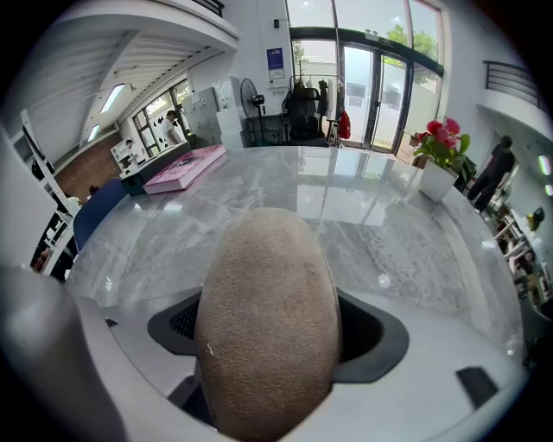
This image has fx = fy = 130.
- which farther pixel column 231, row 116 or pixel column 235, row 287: pixel column 231, row 116
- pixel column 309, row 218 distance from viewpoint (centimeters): 16.2
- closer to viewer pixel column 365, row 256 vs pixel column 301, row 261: pixel column 301, row 261
